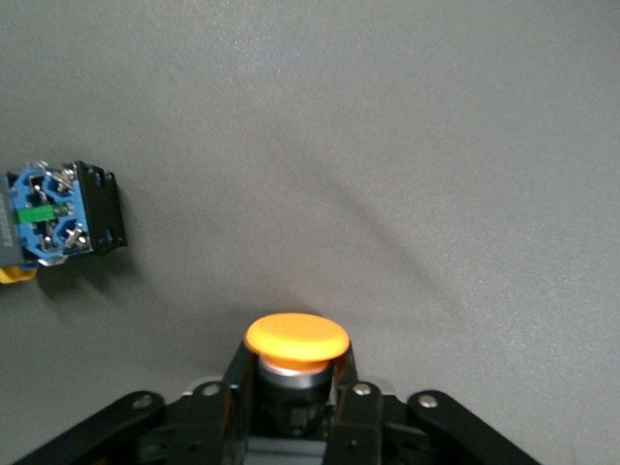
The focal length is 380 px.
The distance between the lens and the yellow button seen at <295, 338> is 13.6 centimetres.
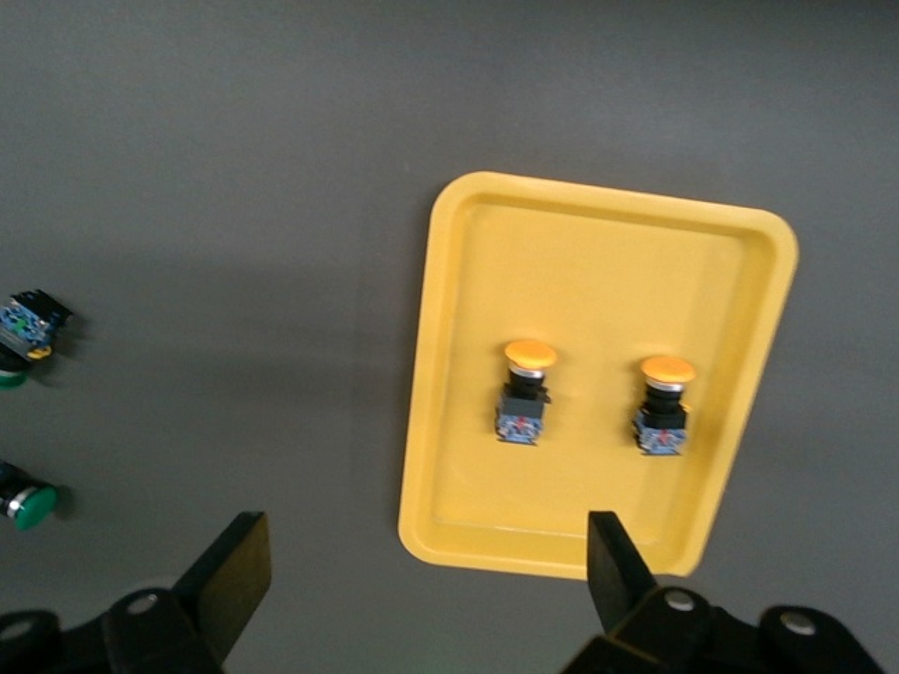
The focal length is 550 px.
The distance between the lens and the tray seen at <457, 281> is 42.6 centimetres.
